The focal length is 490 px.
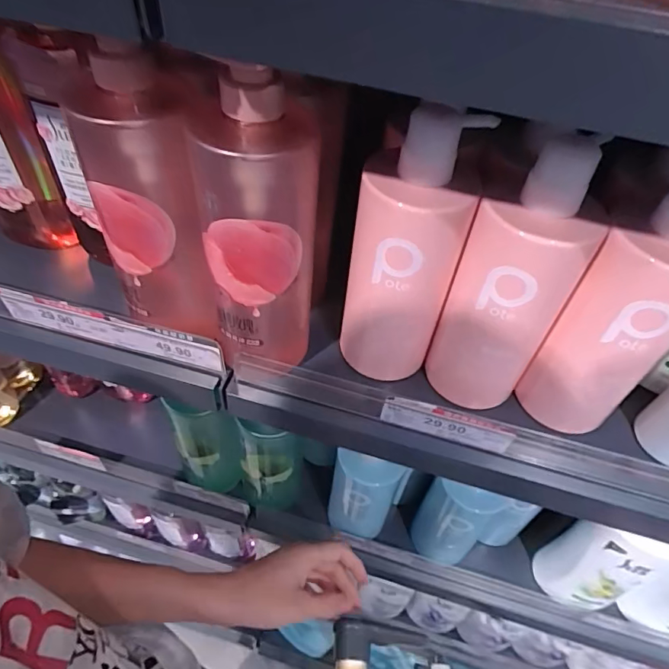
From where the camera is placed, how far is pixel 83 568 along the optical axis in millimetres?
393

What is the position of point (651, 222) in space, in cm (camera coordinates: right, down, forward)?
(19.8, -7.0, 30.4)

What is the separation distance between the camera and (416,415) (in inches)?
14.85

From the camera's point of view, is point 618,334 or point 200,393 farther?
point 200,393

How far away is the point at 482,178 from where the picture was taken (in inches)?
13.55

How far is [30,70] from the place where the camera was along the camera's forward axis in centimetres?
35.4

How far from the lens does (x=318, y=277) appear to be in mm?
490

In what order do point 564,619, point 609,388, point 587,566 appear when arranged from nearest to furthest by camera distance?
point 609,388
point 587,566
point 564,619

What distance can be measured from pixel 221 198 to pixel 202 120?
0.045 metres

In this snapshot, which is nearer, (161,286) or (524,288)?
(524,288)

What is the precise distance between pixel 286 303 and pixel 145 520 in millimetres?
695

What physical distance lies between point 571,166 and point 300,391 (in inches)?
10.05

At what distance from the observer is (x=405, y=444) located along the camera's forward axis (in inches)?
15.49

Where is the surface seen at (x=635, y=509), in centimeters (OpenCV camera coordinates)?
(23.1, 13.5, 37.4)

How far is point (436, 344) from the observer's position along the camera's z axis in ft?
1.319

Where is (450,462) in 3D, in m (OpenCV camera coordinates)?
(0.094, 0.103, 0.392)

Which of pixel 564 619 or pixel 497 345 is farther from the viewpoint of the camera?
pixel 564 619

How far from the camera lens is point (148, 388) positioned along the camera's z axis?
428 mm

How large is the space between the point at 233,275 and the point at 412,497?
1.555 ft

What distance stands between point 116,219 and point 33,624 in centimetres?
24.7

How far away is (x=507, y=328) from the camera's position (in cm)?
33.7

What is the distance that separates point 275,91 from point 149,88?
0.083 m

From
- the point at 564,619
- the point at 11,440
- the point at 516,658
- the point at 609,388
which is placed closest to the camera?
the point at 609,388
